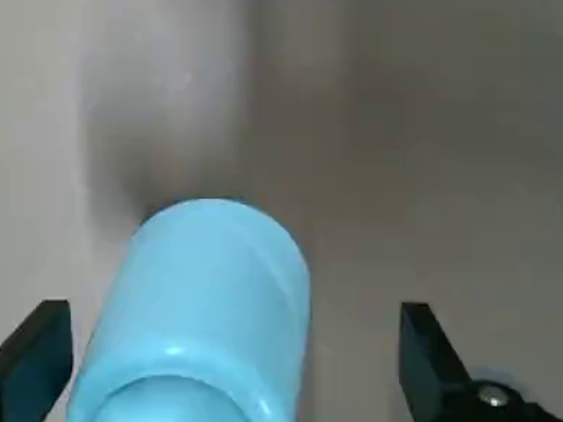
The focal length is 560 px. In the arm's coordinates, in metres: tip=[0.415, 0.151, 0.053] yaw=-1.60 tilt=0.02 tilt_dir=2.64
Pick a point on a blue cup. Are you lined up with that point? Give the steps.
Blue cup: pixel (192, 344)
Spot straight below the gripper: (239, 313)
Offset right in the picture ≈ -0.008 m
Offset up in the picture ≈ 0.007 m (measured parallel to the ground, though from here the point appears below the landing spot)
Picture right, in the arm's axes = (cos(yaw), sin(yaw)) = (cos(-1.60), sin(-1.60)) = (-0.029, -1.000)
Picture up, in the arm's axes = (-sin(yaw), cos(yaw)) = (1.000, -0.029)
Move = offset right × picture right + offset up × picture up = -0.008 × (-0.029, -1.000) + 0.007 × (1.000, -0.029) = (0.007, 0.008) m
Goal = tip + move = (0.415, 0.151) + (0.007, 0.008) = (0.422, 0.159) m
Distance to move = √(0.007² + 0.008²) = 0.011 m
Lined up (within 0.02 m)? 0.011 < 0.02, so yes
